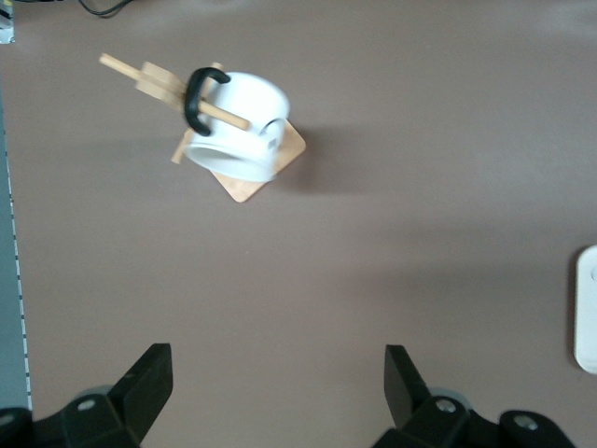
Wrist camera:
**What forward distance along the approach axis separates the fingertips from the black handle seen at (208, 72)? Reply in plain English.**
Ignoring sideways offset, the black handle seen at (208, 72) is ahead of the fingertips along the tool axis by 6.3 inches.

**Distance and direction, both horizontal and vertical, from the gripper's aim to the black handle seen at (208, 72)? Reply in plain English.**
The gripper is lined up with the black handle seen at (208, 72) once it moves 2.7 inches left and 7.2 inches up.

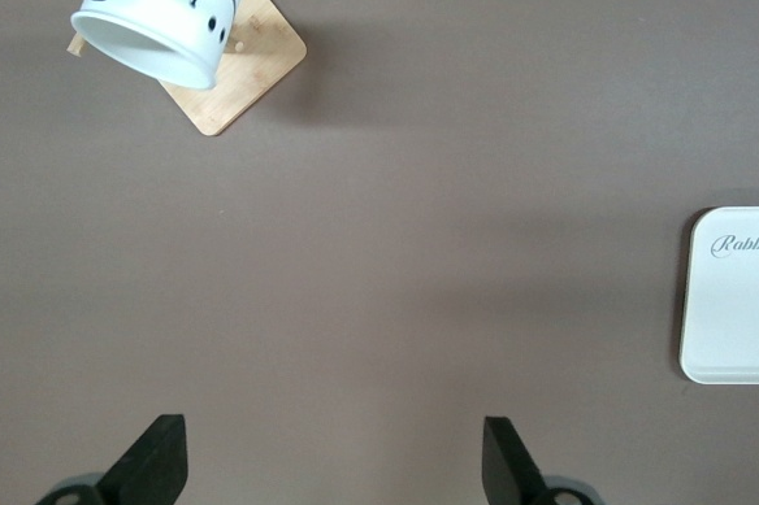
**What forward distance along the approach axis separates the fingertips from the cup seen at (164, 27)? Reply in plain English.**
Ignoring sideways offset, the cup seen at (164, 27) is ahead of the fingertips along the tool axis by 6.3 inches.

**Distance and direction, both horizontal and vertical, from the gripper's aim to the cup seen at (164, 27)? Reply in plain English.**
The gripper is lined up with the cup seen at (164, 27) once it moves 4.5 inches left and 7.4 inches up.

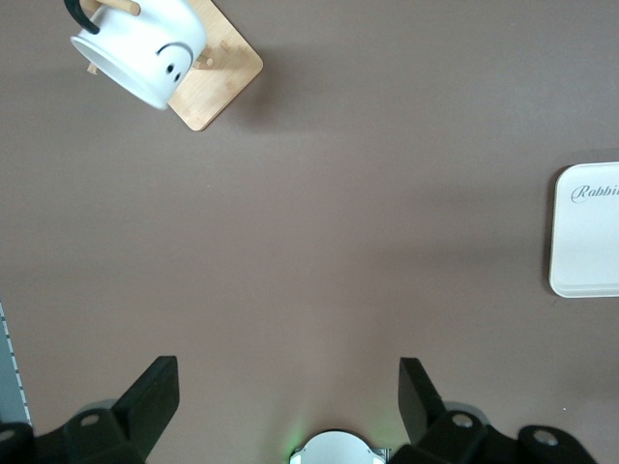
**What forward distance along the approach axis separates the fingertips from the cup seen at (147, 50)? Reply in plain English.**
Ignoring sideways offset, the cup seen at (147, 50) is ahead of the fingertips along the tool axis by 7.0 inches.

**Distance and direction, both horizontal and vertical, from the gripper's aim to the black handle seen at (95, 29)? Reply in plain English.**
The gripper is lined up with the black handle seen at (95, 29) once it moves 6.8 inches left and 8.8 inches up.

